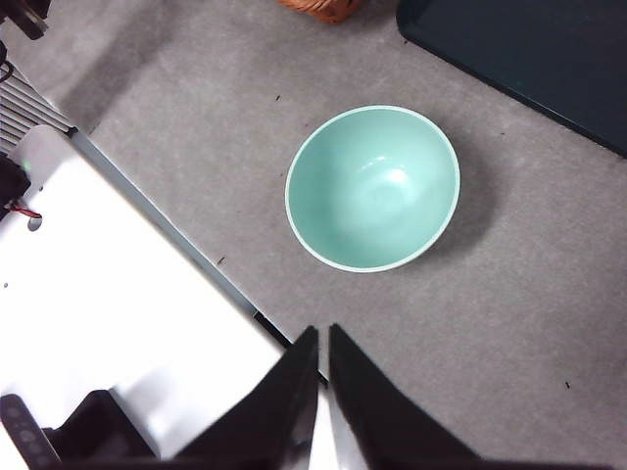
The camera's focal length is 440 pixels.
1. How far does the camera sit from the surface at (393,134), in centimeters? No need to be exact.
~33 centimeters
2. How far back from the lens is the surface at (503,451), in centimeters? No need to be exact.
~28 centimeters
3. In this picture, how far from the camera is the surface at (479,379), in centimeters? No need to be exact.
~30 centimeters
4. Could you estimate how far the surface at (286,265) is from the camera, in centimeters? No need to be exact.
~36 centimeters
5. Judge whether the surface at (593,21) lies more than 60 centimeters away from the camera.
no
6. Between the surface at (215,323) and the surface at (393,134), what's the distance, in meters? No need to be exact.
~0.21 meters
